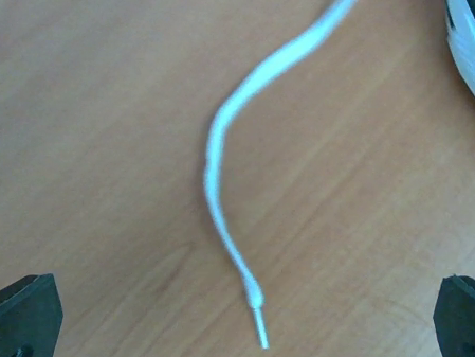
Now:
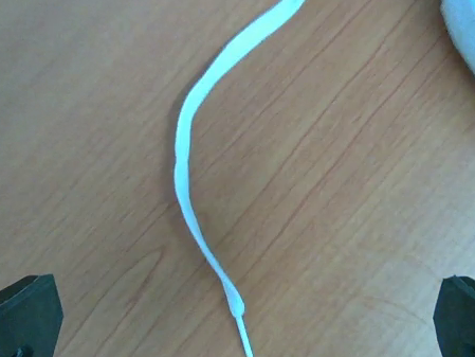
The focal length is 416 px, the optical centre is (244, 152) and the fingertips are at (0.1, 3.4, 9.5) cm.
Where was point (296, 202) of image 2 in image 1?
[313, 208]
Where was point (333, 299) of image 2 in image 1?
[344, 298]
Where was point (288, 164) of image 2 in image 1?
[307, 174]
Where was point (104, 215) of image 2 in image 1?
[140, 212]
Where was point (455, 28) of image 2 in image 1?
[460, 58]
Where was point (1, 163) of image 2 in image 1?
[53, 162]
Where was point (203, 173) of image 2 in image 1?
[230, 178]
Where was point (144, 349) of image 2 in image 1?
[169, 334]
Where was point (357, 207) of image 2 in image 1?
[368, 215]
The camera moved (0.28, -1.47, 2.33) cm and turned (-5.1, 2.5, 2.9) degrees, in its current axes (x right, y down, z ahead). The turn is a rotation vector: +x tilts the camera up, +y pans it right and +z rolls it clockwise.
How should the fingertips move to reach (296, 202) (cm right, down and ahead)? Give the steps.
In image 1: (313, 208)
Lens distortion: small
With the camera's turn undone = (313, 208) rotated by (5.1, -2.5, -2.9) degrees = (296, 167)
Parallax in y = 167 − 202 = -35 px
Pixels from centre = 167 − 152 = 15 px
Depth = (focal length × move down − pixels from centre × move ahead) ÷ parallax = (416 × (-1.47) − 15 × 2.33) ÷ (-35) = (-611.52 − 34.95) ÷ (-35) = -646.47 ÷ (-35) = 18.5 cm
Right of the camera = (x − centre x) × depth ÷ focal length = (296 − 244) × 18.5 ÷ 416 = 2.3 cm
Down from the camera = (y − centre y) × depth ÷ focal length = (202 − 152) × 18.5 ÷ 416 = 2.2 cm
Offset = (right, down, depth) − fingertips = (2.3, 2.2, 18.5) − (0.1, 3.4, 9.5) = (2.2, -1.2, 9.0) cm
Would the fingertips close on that exact spot? no
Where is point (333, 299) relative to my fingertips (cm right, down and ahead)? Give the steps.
In image 1: (344, 298)
Lens distortion: small
With the camera's turn undone = (344, 298) rotated by (5.1, -2.5, -2.9) degrees = (329, 252)
Parallax in y = 252 − 299 = -47 px
Pixels from centre = 252 − 152 = 100 px
Depth = (focal length × move down − pixels from centre × move ahead) ÷ parallax = (416 × (-1.47) − 100 × 2.33) ÷ (-47) = (-611.52 − 233) ÷ (-47) = -844.52 ÷ (-47) = 18.0 cm
Right of the camera = (x − centre x) × depth ÷ focal length = (333 − 244) × 18.0 ÷ 416 = 3.9 cm
Down from the camera = (y − centre y) × depth ÷ focal length = (299 − 152) × 18.0 ÷ 416 = 6.4 cm
Offset = (right, down, depth) − fingertips = (3.9, 6.4, 18.0) − (0.1, 3.4, 9.5) = (3.8, 3.0, 8.5) cm
Would the fingertips close on that exact spot? no
